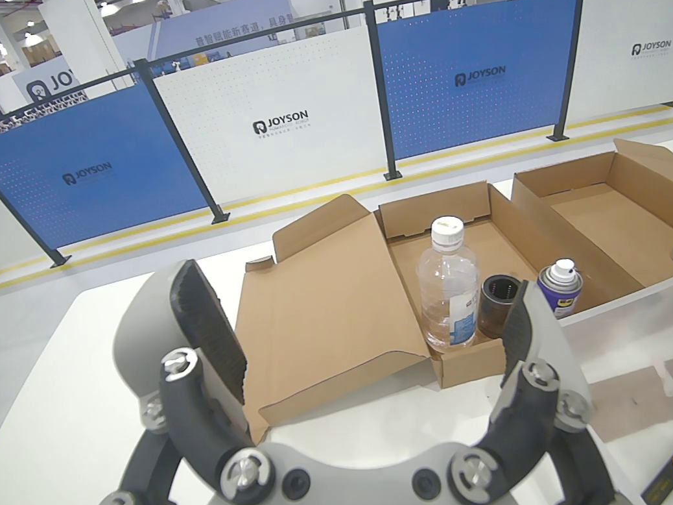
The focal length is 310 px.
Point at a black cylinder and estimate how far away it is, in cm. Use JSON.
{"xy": [497, 313], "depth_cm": 36.5}
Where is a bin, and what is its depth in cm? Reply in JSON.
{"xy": [665, 285], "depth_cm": 30.3}
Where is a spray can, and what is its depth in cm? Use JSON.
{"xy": [559, 291], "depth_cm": 32.5}
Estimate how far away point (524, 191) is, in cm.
53.5
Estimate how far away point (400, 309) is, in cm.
37.8
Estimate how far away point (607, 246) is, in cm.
48.2
